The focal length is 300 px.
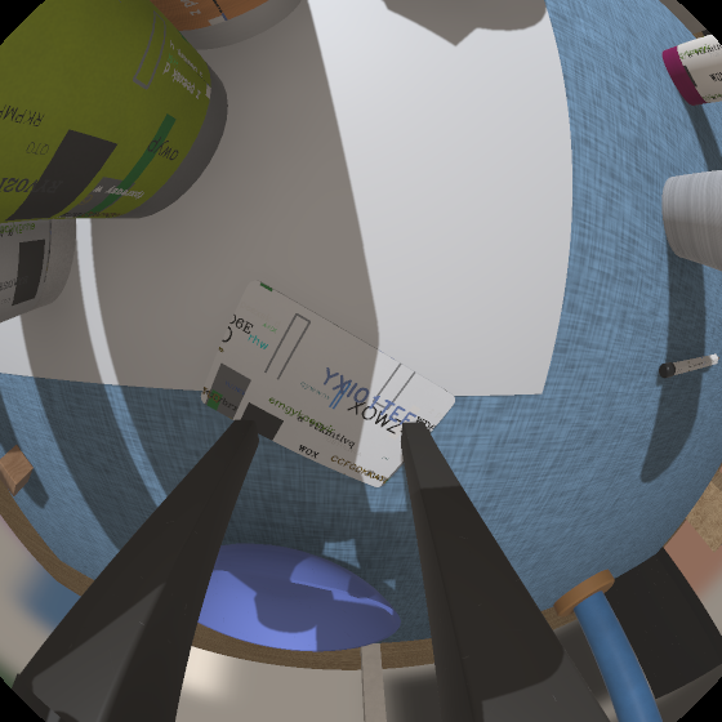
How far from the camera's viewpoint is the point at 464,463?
12.4cm

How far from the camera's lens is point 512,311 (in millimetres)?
98

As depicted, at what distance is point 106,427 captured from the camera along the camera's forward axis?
112 mm

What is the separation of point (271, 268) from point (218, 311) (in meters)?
0.024

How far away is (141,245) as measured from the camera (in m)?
0.083

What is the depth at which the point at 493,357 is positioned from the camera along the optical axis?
0.344ft

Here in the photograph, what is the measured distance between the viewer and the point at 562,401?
0.377ft

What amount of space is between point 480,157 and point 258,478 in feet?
0.510

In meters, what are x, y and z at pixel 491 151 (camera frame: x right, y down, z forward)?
(0.044, -0.071, 0.077)

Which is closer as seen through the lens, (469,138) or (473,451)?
(469,138)

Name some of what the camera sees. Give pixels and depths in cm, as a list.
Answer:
- bowl (293, 604): 16.5 cm
- pencil (686, 365): 10.5 cm
- card (319, 387): 10.5 cm

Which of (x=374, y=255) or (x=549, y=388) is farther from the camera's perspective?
(x=549, y=388)

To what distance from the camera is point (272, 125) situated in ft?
0.237

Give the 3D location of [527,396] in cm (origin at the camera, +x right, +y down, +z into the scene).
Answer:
(7.1, 1.5, 11.3)

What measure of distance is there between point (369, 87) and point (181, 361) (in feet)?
0.391

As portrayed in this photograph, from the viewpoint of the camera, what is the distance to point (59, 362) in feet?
0.319

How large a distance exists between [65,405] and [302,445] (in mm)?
142
